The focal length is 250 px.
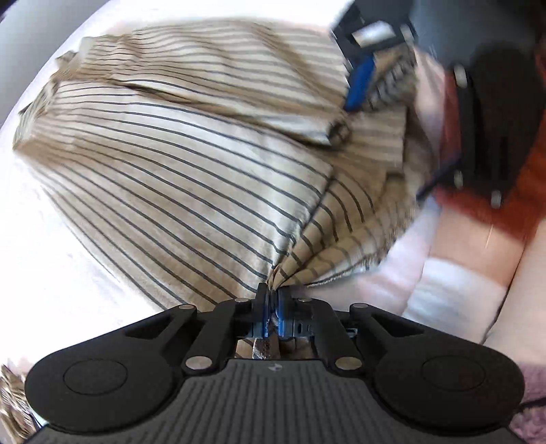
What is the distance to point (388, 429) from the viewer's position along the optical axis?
0.117ft

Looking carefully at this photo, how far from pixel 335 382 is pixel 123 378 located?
53 millimetres

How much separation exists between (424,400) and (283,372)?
0.04 m

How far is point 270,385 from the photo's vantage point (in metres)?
0.05

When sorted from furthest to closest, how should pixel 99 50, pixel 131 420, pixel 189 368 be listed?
pixel 99 50 → pixel 189 368 → pixel 131 420

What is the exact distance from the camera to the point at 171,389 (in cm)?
4.7

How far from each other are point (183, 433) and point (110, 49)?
0.56 m

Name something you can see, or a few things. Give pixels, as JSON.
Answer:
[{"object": "striped shirt", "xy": [177, 164]}, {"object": "white bed", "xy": [51, 273]}]

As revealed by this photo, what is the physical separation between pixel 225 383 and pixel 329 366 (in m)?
0.03

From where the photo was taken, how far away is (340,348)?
0.07 m

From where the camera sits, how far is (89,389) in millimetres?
39

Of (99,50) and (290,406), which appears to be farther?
(99,50)

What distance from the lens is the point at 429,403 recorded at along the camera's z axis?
3.9 centimetres

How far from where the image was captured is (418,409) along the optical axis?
0.04m

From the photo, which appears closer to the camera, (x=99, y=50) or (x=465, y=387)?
(x=465, y=387)

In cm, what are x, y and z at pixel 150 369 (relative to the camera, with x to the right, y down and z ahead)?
(-3.2, 3.7, 5.2)

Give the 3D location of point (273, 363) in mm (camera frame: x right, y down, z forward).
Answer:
(-1, 36, 60)

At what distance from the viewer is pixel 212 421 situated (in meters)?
0.04
